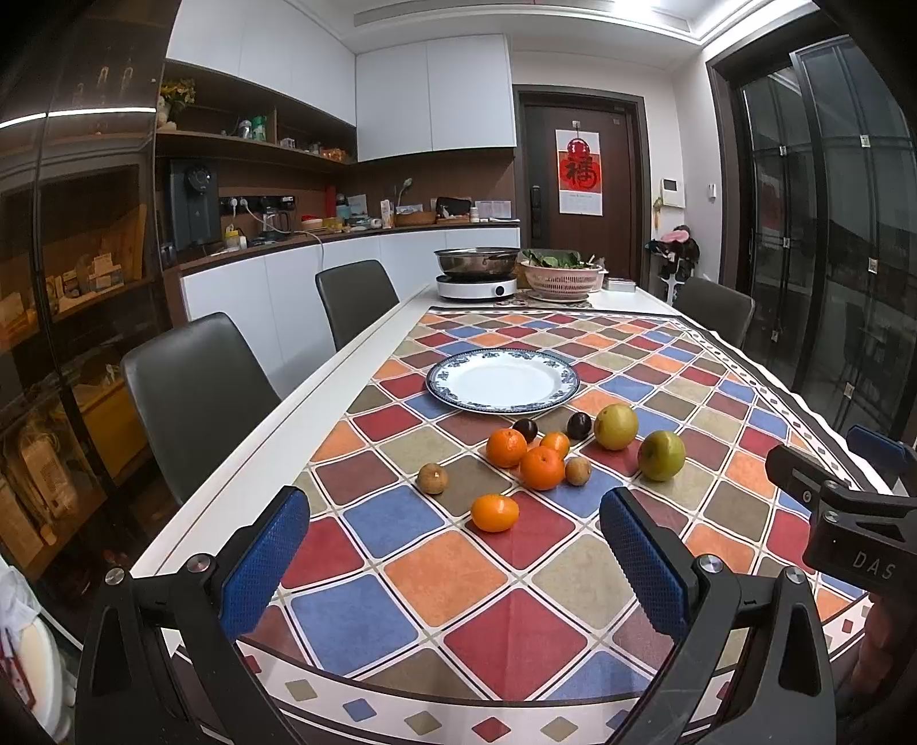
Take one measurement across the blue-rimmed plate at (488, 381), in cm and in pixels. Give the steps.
Physical size ≈ 21.5 cm
Edge pixels: (426, 379), (579, 383)
Apparent size = sqrt((579 - 426)^2 + (383 - 379)^2) = 153 px
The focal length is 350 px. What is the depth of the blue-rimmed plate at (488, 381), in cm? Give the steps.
Depth = focal length * physical size / apparent size = 350 * 21.5 / 153 = 49.2 cm
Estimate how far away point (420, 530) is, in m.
0.269
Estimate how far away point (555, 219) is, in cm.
229.4
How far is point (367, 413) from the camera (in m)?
0.448
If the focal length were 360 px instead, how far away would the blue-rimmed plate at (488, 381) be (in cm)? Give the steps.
Depth = focal length * physical size / apparent size = 360 * 21.5 / 153 = 50.6 cm
